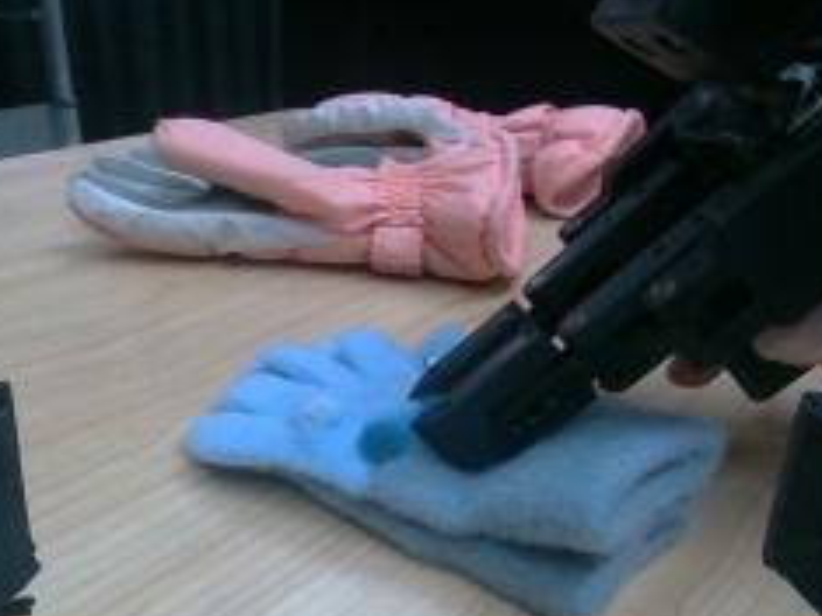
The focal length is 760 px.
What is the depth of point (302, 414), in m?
0.210
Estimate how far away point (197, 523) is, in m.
0.198
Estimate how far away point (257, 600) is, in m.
0.176
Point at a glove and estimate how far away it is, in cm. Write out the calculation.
Pixel: (225, 194)
Opposite edges: (71, 187), (522, 208)
Apparent size = sqrt((522 - 71)^2 + (208 - 187)^2) = 451 px
Actual size ≈ 19.8 cm
Depth = focal length * actual size / apparent size = 760 * 19.8 / 451 = 33.4 cm
